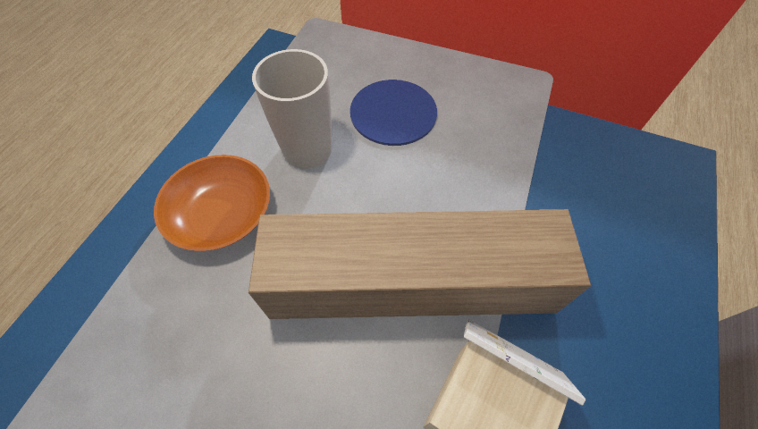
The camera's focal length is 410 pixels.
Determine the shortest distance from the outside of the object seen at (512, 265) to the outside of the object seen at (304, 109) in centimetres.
9.1
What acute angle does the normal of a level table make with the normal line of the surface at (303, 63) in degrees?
89
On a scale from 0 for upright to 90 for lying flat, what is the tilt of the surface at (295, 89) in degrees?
3
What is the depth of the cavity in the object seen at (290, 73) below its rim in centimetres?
10.0
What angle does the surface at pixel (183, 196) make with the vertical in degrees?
50
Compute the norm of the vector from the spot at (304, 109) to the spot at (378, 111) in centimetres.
13.6
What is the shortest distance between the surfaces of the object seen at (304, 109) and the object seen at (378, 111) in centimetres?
3.3
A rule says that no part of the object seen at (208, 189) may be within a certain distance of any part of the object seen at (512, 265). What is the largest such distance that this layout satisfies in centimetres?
2.1
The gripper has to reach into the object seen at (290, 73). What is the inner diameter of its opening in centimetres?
6.1
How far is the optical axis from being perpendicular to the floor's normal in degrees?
60
